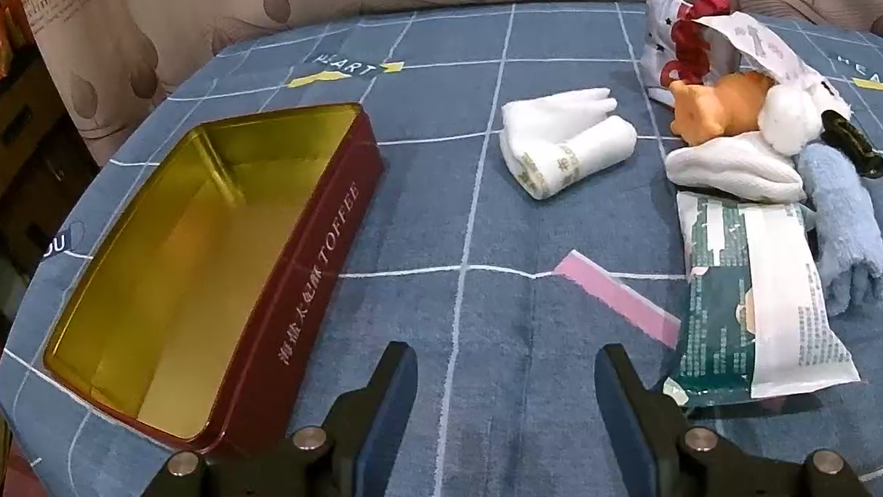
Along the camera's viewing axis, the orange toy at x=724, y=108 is 26.7 cm out.
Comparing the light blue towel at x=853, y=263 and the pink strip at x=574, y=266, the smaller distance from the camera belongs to the light blue towel.
